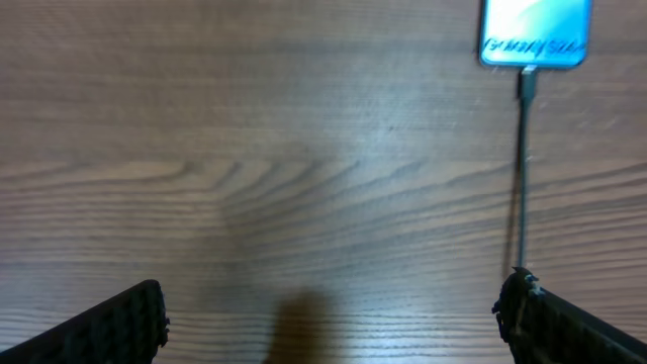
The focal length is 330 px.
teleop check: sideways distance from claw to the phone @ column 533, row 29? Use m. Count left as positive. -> -0.152
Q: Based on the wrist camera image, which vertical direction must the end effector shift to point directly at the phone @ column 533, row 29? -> up
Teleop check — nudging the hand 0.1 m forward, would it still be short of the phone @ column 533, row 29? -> Yes
